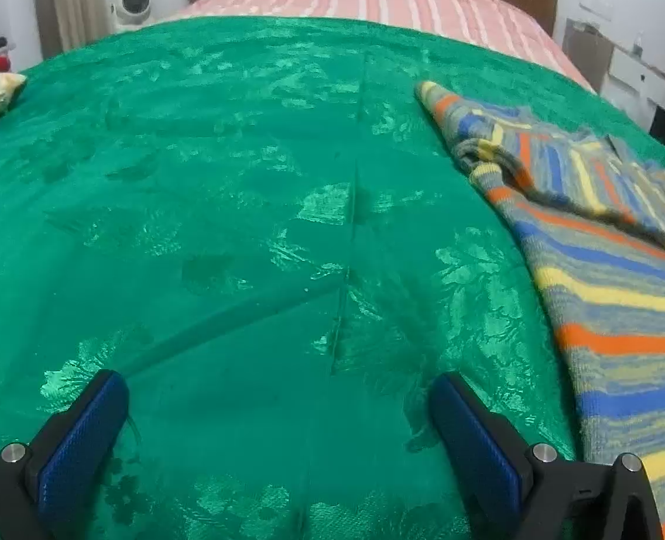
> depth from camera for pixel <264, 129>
20.7 centimetres
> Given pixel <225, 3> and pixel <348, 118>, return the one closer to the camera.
pixel <348, 118>
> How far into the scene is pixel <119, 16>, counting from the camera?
122.1 centimetres
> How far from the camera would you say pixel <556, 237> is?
15.3 centimetres
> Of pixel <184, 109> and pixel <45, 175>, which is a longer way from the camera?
pixel <184, 109>
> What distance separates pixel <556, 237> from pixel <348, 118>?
15.3 centimetres
